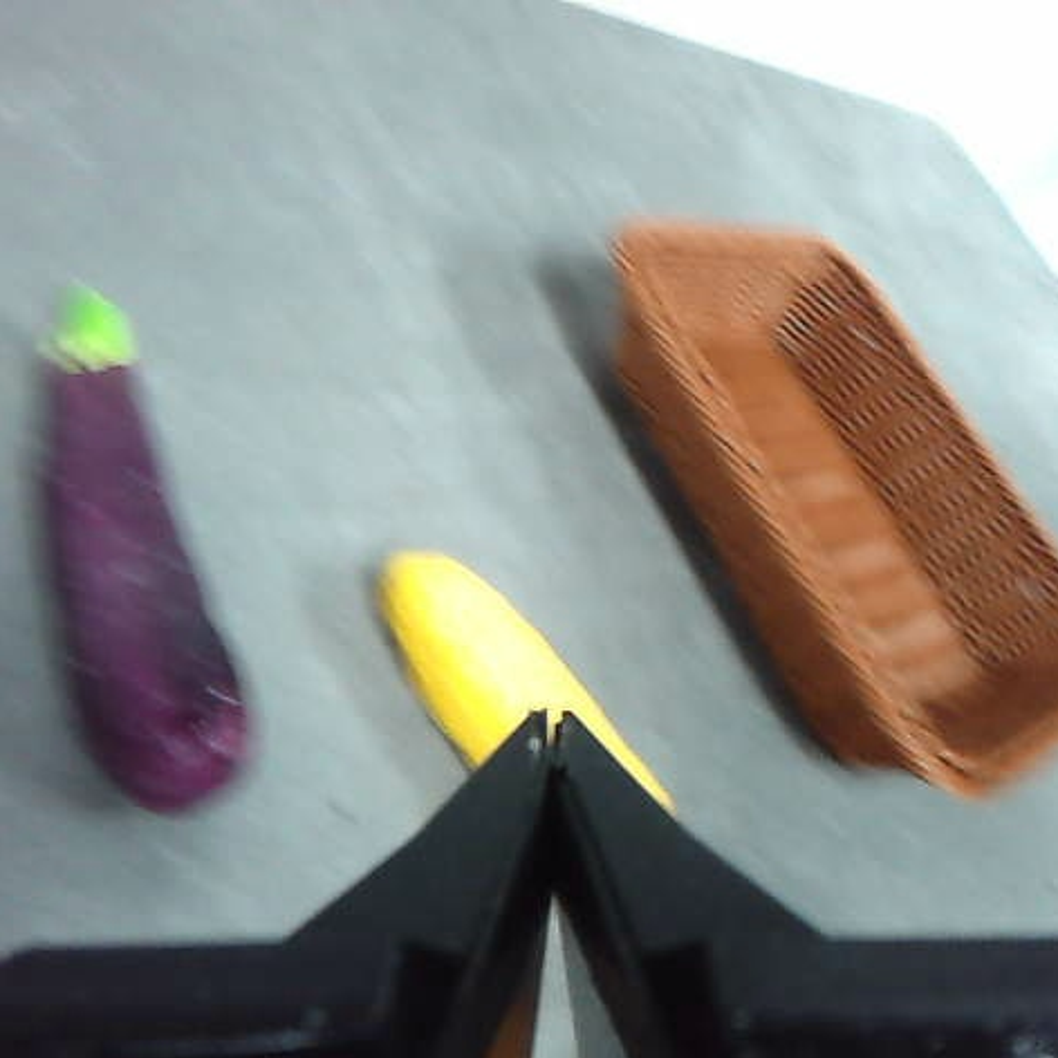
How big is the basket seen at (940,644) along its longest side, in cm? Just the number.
28.3
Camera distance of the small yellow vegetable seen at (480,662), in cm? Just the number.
33.1
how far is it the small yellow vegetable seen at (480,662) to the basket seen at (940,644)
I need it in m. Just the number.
0.282
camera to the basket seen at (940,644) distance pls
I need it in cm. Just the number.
51.1
